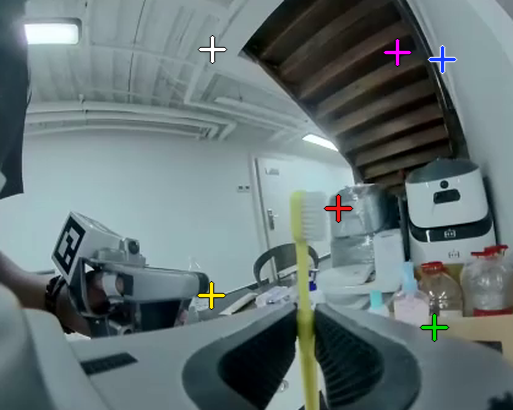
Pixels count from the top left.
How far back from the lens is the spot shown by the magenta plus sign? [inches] 37.5
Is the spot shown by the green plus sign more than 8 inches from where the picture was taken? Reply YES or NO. YES.
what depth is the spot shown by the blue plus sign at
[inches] 33.2
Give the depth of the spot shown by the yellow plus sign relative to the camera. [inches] 89.2
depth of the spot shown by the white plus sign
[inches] 52.5
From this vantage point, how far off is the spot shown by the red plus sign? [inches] 59.7
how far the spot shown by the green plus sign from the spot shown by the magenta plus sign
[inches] 72.1
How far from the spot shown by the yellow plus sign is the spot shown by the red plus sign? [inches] 74.2
